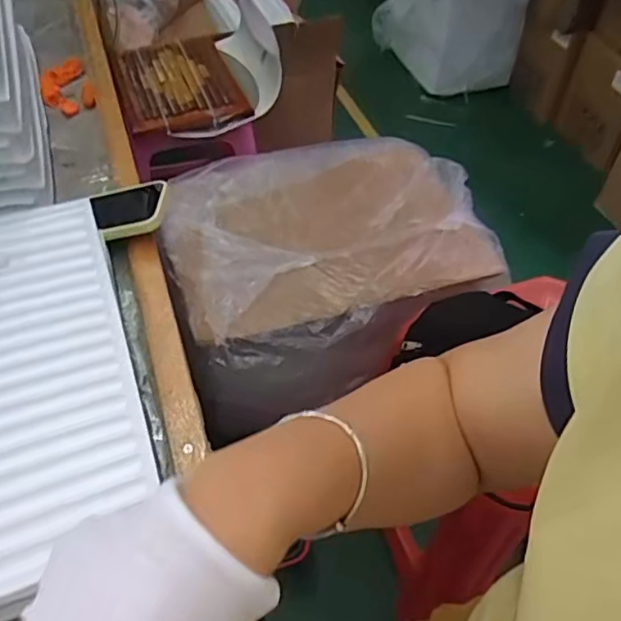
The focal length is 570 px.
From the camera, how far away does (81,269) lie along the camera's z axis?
48.1cm

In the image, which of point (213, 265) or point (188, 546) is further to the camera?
point (213, 265)

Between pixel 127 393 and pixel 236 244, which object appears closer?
pixel 127 393

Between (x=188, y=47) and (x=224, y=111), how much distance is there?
28.8 centimetres

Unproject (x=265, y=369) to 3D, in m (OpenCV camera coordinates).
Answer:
(-0.064, 0.082, 0.799)

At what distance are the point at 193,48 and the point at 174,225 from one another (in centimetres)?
64.8

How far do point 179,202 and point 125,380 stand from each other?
0.596 meters

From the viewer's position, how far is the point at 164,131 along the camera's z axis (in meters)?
1.123

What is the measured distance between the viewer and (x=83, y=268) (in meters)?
0.481

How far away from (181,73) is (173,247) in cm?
57.0

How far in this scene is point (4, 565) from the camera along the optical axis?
31.9 cm

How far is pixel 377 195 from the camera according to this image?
3.326 feet

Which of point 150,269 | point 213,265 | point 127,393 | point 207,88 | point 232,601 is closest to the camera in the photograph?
point 232,601

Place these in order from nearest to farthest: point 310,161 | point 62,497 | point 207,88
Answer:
1. point 62,497
2. point 310,161
3. point 207,88

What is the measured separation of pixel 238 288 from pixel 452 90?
5.755 feet

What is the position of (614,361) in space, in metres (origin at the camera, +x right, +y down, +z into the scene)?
(0.114, 0.019, 0.214)

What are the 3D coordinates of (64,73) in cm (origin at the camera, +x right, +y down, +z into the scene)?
(-35.4, -34.1, 81.9)

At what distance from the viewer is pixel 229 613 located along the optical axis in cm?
20.8

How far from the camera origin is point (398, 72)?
2405 mm

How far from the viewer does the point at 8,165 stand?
22.56 inches

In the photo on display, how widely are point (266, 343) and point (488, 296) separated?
0.312 meters

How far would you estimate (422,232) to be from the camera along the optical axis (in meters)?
0.922

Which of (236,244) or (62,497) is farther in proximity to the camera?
(236,244)
